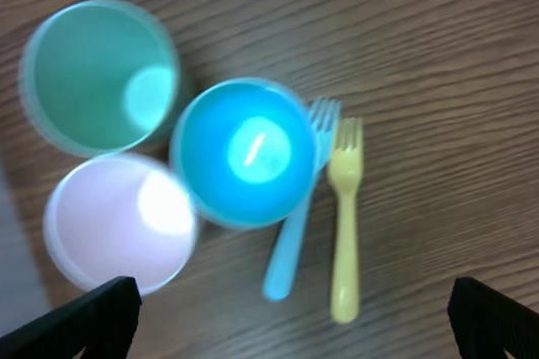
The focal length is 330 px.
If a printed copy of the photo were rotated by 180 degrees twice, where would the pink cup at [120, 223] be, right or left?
Left.
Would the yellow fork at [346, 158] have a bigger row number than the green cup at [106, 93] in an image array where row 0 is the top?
Yes.
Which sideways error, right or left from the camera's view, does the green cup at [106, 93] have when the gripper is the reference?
Left.
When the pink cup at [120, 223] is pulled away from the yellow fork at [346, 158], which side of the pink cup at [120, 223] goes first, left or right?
Left.
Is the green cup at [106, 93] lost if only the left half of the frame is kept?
No.
